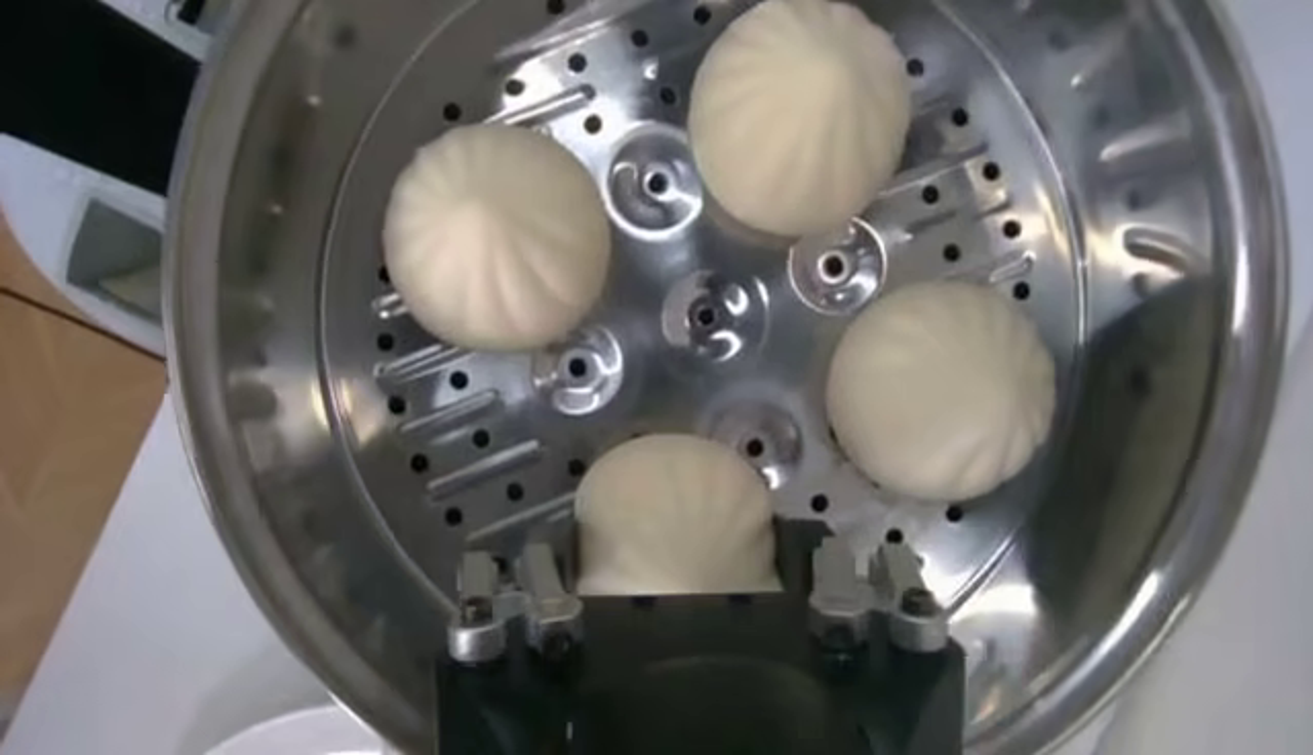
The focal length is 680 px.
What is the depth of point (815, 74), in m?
0.204
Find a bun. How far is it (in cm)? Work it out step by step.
Position in the image: (678, 515)
Edges: (575, 516), (772, 511)
Size in the image = √((772 − 575)² + (516 − 511)²) = 197 px
True size ≈ 6.7 cm
Distance from the camera = focal length × true size ÷ size in the image = 680 × 6.7 ÷ 197 = 23.1 cm
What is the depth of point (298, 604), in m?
0.179
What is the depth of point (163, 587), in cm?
39.6
